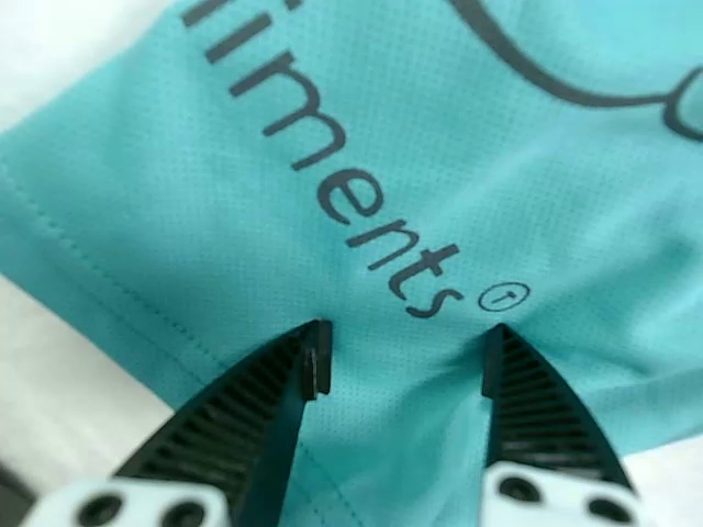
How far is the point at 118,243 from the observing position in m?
0.107

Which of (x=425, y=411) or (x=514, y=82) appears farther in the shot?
(x=425, y=411)

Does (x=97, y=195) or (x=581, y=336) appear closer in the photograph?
(x=97, y=195)

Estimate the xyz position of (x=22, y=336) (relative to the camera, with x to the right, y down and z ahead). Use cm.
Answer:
(-7.6, 1.7, 11.5)

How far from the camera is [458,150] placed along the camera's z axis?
0.326ft

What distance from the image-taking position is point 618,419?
137mm

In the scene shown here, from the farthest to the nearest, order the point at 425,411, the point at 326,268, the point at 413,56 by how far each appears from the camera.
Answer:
the point at 425,411, the point at 326,268, the point at 413,56

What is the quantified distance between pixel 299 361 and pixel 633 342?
0.270 ft

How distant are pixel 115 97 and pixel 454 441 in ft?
0.384

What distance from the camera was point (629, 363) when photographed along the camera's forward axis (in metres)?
0.128

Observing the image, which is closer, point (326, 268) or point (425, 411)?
point (326, 268)

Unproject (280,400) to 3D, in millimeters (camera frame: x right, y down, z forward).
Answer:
(-14, 27, 99)

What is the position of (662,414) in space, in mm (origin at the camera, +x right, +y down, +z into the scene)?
(85, 41, 135)

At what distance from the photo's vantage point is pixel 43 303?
0.359 ft

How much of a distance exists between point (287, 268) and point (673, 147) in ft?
0.281

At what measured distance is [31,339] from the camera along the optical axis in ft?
0.378

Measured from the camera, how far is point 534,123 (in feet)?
0.319

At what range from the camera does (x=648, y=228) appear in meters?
0.111

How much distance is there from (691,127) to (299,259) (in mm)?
86

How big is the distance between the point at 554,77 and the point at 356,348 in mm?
75

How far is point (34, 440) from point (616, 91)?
0.156 m

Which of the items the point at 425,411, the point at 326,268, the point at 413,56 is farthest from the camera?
the point at 425,411

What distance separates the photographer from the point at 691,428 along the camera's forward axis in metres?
0.134
